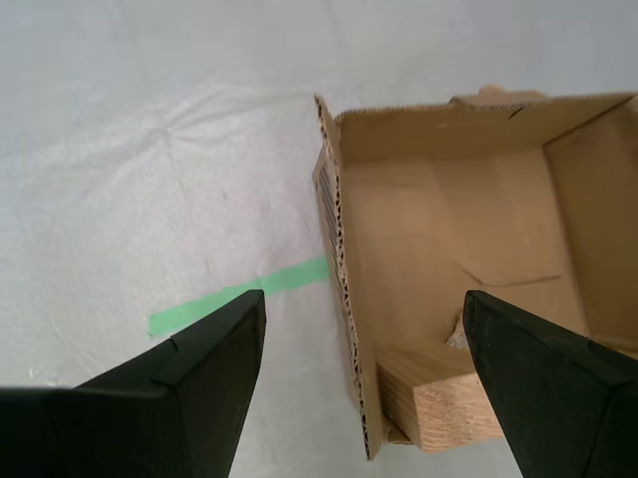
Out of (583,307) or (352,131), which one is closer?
(352,131)

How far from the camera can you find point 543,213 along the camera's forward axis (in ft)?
1.210

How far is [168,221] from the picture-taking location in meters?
0.328

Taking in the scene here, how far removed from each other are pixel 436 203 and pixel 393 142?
0.257 feet

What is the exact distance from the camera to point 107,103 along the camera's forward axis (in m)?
0.336

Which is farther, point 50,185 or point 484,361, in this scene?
point 50,185

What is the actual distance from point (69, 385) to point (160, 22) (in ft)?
1.044

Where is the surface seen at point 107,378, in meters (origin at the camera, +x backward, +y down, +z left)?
(-0.060, 0.021, 0.034)

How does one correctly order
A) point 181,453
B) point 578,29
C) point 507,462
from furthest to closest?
point 578,29
point 507,462
point 181,453

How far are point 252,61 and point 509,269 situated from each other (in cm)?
30.3

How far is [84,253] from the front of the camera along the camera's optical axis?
31.5 centimetres

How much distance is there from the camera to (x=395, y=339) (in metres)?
0.334

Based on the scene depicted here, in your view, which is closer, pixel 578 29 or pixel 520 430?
pixel 520 430

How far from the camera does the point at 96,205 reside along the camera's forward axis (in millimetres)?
322

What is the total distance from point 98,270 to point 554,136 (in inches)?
16.13

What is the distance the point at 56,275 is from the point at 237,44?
25.3 cm

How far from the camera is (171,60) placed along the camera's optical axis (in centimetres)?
35.0

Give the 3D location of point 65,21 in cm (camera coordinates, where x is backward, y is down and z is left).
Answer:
(-34.2, -19.5, 22.8)

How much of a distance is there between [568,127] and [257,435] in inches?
14.41

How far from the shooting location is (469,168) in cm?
36.4

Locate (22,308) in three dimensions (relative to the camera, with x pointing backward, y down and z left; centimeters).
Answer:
(-30.2, 5.0, 23.5)

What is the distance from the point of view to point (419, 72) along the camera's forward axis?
0.383 meters

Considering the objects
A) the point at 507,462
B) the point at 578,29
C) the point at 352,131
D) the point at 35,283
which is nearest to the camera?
the point at 352,131
